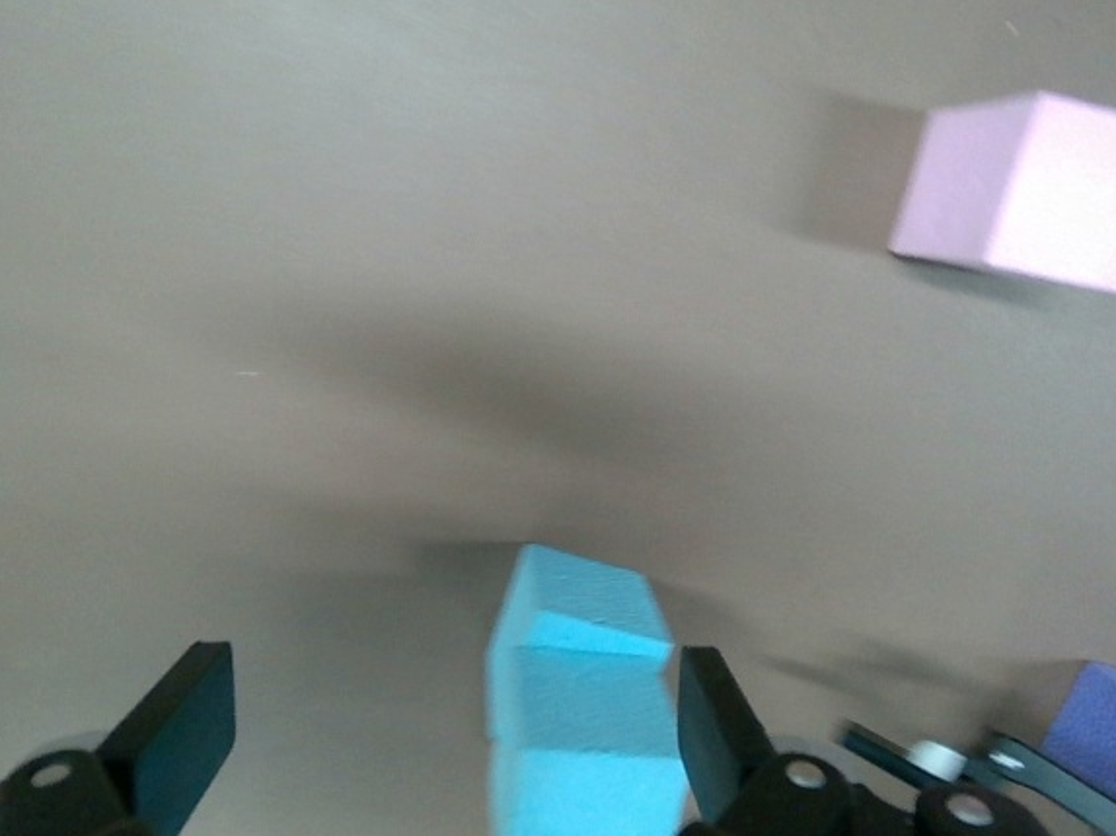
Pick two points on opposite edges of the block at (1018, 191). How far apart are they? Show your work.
Actual span ≈ 6.0 cm
Edge pixels: (1005, 272), (1036, 93)
Span in the image = √((1036 − 1005)² + (272 − 93)²) = 182 px
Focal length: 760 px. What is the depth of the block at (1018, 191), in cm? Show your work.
Depth = focal length × actual span ÷ span in the image = 760 × 6.0 ÷ 182 = 25.1 cm
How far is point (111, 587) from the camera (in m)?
0.348
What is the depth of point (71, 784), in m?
0.102
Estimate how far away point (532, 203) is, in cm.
31.6
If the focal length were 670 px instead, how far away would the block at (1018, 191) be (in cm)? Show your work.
Depth = focal length × actual span ÷ span in the image = 670 × 6.0 ÷ 182 = 22.1 cm
